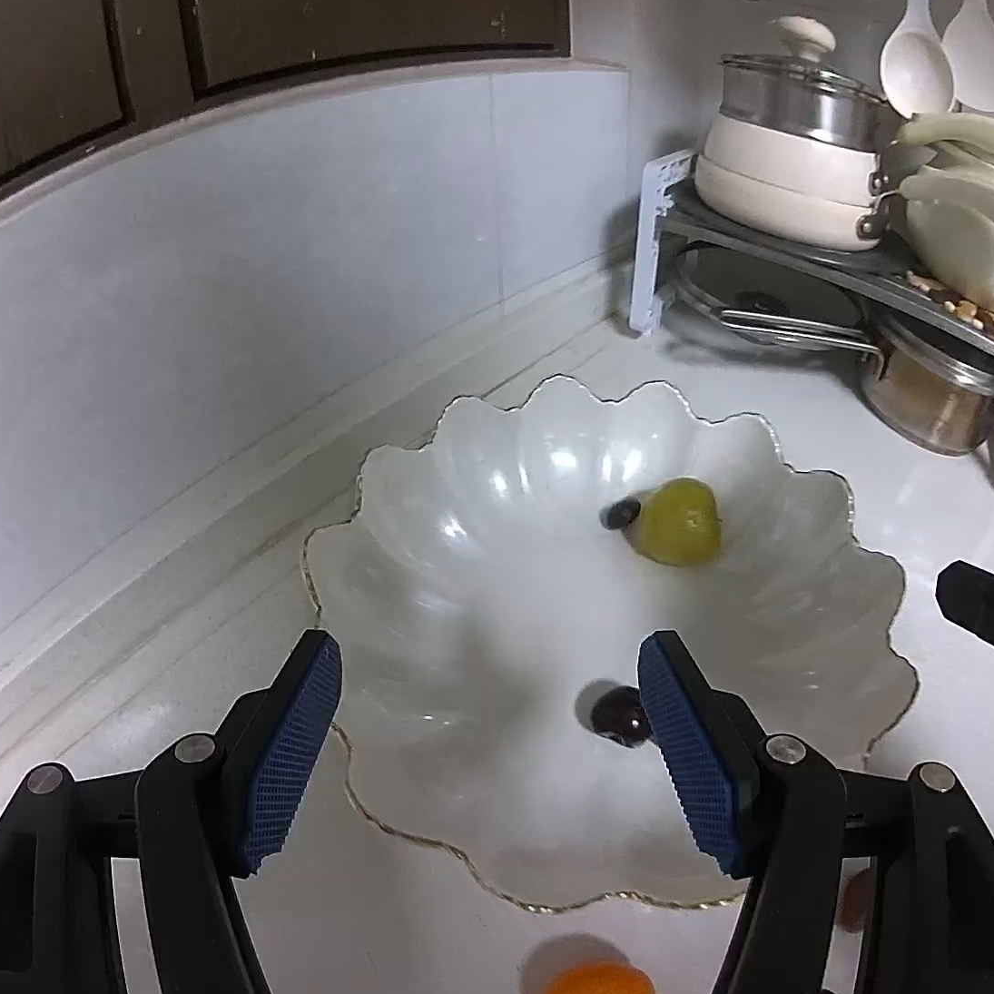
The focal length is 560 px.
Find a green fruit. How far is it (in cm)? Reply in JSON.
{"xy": [679, 528], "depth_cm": 27.9}
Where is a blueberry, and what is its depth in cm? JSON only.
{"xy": [619, 516], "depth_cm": 32.0}
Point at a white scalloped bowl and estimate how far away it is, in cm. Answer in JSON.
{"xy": [477, 594], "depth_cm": 29.4}
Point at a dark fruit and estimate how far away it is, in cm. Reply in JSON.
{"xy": [619, 717], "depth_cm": 22.6}
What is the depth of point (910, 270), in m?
0.332
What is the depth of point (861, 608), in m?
0.227
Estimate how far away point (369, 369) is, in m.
0.359
